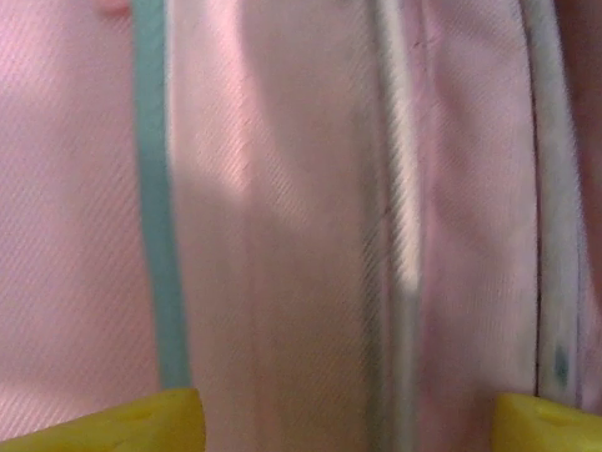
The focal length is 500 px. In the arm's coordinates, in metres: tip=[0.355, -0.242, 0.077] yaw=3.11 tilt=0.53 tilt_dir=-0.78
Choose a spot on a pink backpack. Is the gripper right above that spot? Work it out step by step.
Pink backpack: at (405, 105)
Spot straight below the gripper: (355, 406)
Gap right in the image ~ 0.009 m
Gap up in the image ~ 0.057 m
Image right, in the arm's axes = (cos(yaw), sin(yaw)) = (cos(3.11), sin(3.11)) = (-1.000, 0.032)
Image up, in the arm's axes = (-sin(yaw), cos(yaw)) = (-0.032, -1.000)
Move = gap right * image right + gap up * image up = 0.009 * (-1.000, 0.032) + 0.057 * (-0.032, -1.000) = (-0.011, -0.057) m
Target = tip + move = (0.355, -0.242) + (-0.011, -0.057) = (0.344, -0.299) m
Distance to move = sqrt((-0.011)**2 + (-0.057)**2) = 0.058 m
Lined up (within 0.02 m)? 0.058 >= 0.02, so no
